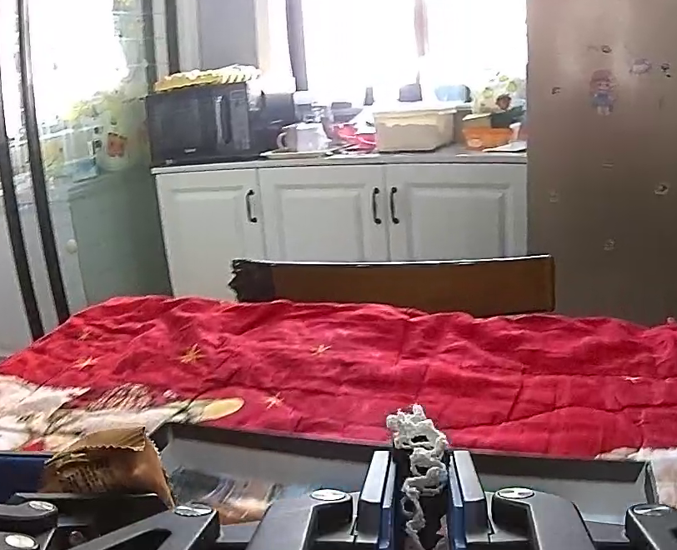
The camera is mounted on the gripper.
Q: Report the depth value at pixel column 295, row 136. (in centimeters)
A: About 210.6 cm from the camera.
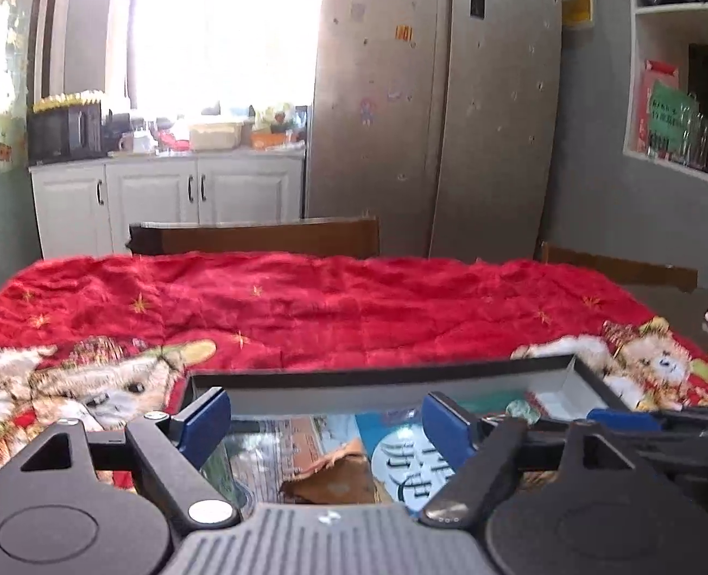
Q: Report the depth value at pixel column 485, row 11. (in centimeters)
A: About 113.3 cm from the camera.
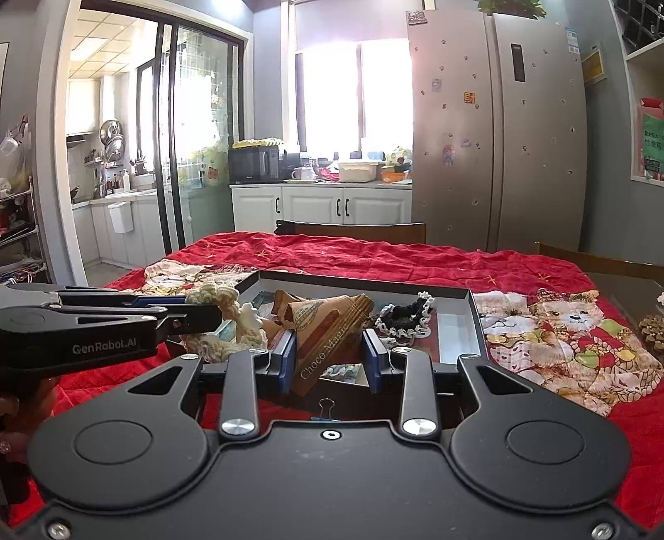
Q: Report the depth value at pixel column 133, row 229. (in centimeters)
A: About 259.1 cm from the camera.
